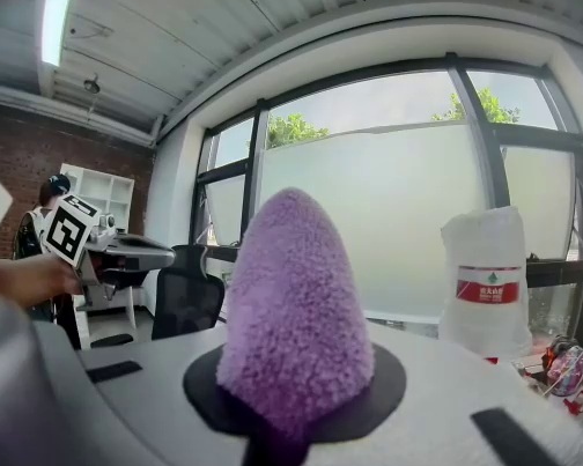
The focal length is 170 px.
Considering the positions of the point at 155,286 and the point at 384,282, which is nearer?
the point at 384,282

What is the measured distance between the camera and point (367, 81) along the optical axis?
1050mm

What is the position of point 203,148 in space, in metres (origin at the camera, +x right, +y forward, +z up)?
(-1.138, 1.970, 1.070)

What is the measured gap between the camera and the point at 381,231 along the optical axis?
39.11 inches

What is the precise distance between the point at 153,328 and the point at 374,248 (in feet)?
4.648

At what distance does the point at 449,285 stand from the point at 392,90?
1.348 m

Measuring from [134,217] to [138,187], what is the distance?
18.57 inches

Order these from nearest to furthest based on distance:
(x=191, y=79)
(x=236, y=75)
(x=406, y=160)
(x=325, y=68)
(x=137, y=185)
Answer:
1. (x=406, y=160)
2. (x=325, y=68)
3. (x=236, y=75)
4. (x=191, y=79)
5. (x=137, y=185)

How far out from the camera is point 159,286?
892mm

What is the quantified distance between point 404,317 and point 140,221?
3.416 metres

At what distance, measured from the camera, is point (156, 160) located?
229.9 cm

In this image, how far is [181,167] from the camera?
177.9 centimetres

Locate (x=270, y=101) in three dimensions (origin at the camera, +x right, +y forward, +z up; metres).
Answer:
(-0.225, 1.499, 1.326)

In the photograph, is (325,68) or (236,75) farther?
(236,75)

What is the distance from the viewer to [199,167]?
1.962m

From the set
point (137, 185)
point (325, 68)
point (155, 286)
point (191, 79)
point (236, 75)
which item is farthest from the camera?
point (137, 185)

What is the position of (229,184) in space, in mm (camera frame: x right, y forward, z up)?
(-673, 1803, 524)

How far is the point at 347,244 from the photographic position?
1101 mm

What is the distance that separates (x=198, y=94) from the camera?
1495mm

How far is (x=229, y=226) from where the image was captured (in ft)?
5.855

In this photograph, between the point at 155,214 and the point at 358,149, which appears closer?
the point at 358,149

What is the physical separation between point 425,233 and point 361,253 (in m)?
0.403

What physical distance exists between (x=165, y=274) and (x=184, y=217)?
46.40 inches
